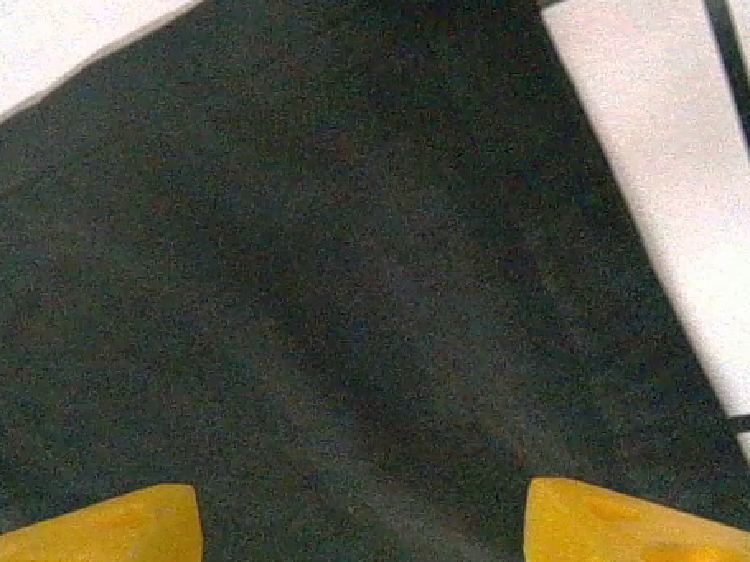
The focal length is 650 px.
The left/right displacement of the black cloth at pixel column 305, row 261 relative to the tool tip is 0.5 inches left.
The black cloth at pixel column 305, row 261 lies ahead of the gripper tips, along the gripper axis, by 3.4 inches.
